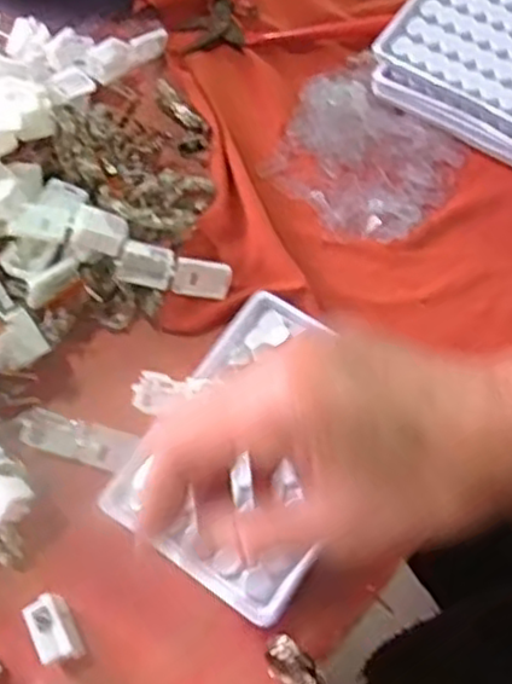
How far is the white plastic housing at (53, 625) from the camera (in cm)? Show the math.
Edges: (39, 596), (66, 664)
Real span ≈ 3.1 cm
Span in the image = sqrt((66 - 39)^2 + (664 - 596)^2) = 73 px
Focal length ≈ 790 px
Depth = focal length * real span / span in the image = 790 * 3.1 / 73 = 33.5 cm
